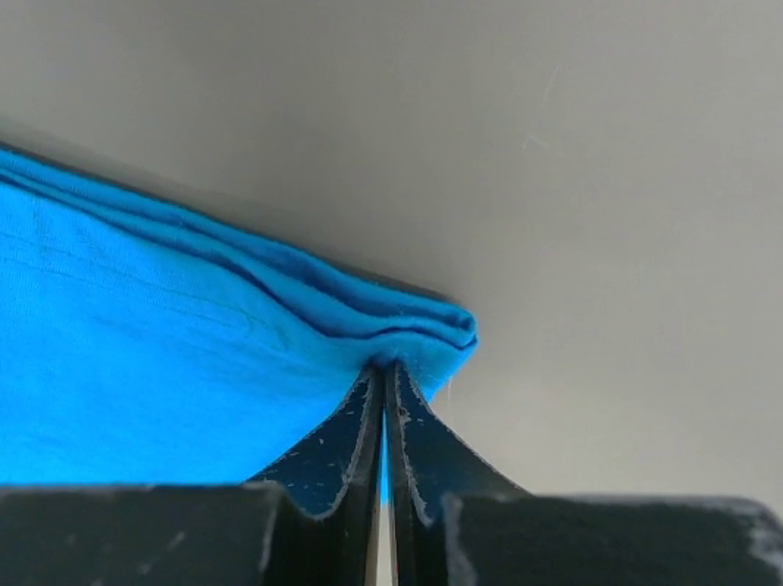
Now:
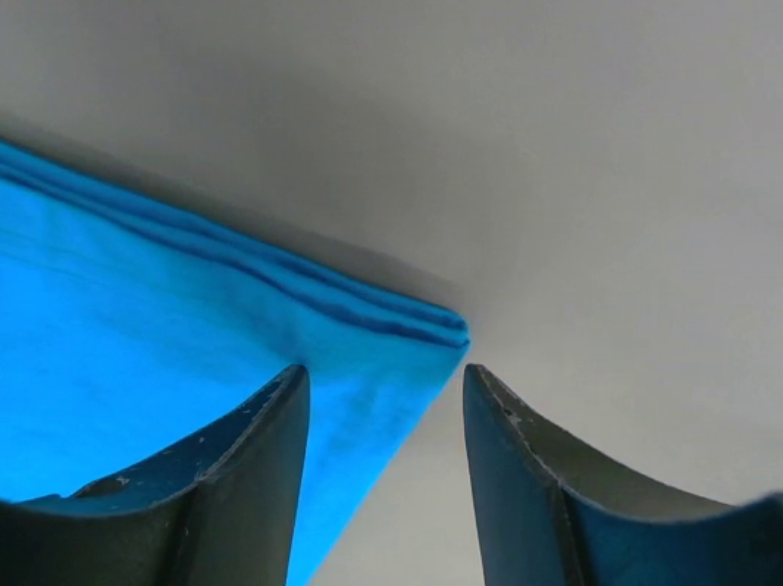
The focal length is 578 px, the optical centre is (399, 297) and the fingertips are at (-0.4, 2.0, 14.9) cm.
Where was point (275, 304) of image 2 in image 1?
[266, 308]
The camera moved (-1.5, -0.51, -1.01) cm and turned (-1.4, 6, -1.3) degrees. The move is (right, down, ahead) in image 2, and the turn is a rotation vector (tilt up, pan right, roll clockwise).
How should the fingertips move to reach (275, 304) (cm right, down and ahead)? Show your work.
Match in image 1: (266, 308)
Lens distortion: small
Without the rotation = (266, 308) rotated by (1.4, -6, 1.3) degrees = (200, 290)
Shift in x = 200 - 275 = -75 px
Pixels from centre = 200 - 399 = -199 px
Depth = (focal length · move right - pixels from centre · move ahead) / shift = (578 · (-1.5) - (-199) · (-1.01)) / (-75) = (-867 - 200.99) / (-75) = -1067.99 / (-75) = 14.2 cm
Right of the camera = (x - centre x) · depth / focal length = (275 - 399) · 14.2 / 578 = -3.0 cm
Down from the camera = (y - centre y) · depth / focal length = (304 - 297) · 14.2 / 578 = 0.2 cm
From the fingertips = (right, down, depth) - fingertips = (-3.0, 0.2, 14.2) - (-0.4, 2.0, 14.9) = (-2.6, -1.8, -0.7) cm
Between the fingers? maybe
